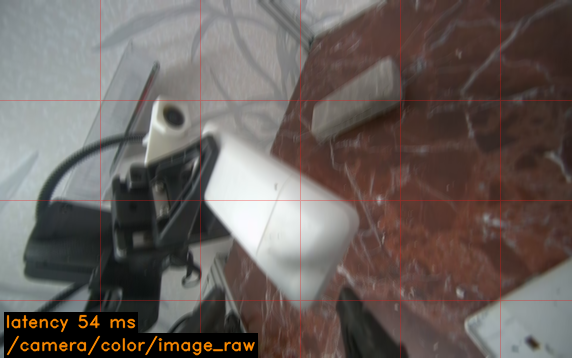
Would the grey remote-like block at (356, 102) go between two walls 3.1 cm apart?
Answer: No.
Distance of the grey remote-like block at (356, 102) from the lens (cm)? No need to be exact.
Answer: 33 cm.
